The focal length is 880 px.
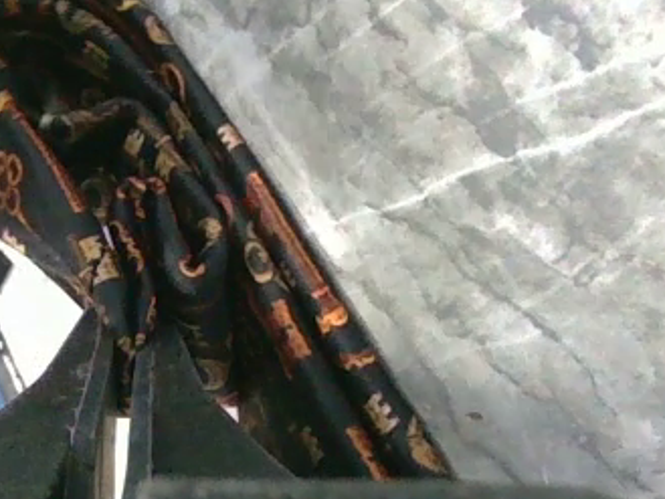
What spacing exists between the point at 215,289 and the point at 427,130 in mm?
44

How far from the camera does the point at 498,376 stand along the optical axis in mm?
101

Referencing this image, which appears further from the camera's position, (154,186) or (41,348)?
(41,348)

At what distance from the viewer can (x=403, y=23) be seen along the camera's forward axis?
0.09 m

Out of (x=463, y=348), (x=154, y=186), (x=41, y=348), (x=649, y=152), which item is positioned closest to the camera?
(x=649, y=152)

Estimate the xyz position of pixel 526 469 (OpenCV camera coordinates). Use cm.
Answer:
(2.0, 2.4, 10.2)

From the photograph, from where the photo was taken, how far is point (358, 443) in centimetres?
11.8

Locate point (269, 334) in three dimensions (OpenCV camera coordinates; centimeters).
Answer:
(-0.9, 1.2, 12.5)

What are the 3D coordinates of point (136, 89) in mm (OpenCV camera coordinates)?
(-31, -25, 135)

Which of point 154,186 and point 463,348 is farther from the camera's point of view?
point 154,186

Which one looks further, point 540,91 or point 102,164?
point 102,164

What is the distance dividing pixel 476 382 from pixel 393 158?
2.7 cm

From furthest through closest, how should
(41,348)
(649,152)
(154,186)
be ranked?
(41,348) → (154,186) → (649,152)

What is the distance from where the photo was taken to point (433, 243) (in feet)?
0.34

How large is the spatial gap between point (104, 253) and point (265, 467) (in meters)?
0.06

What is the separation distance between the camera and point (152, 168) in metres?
0.13

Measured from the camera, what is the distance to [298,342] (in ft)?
0.40

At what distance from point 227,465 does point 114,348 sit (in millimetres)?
44

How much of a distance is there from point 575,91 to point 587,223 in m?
0.01

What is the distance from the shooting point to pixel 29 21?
13.9 centimetres

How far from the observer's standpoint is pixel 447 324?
105mm

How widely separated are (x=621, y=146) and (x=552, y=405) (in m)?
0.03

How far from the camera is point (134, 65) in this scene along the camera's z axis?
135mm
